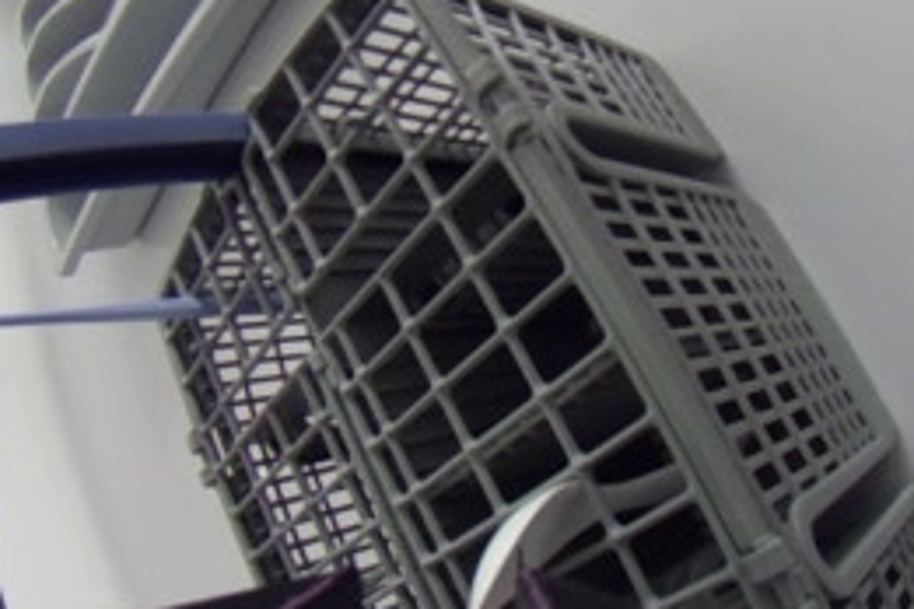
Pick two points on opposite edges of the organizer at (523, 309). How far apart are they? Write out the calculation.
Physical size ≈ 17.7 cm
Edge pixels: (250, 557), (787, 248)
Apparent size = √((787 − 250)² + (557 − 248)²) = 620 px
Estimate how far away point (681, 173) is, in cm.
21.9
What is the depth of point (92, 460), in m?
0.63
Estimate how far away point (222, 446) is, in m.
0.23
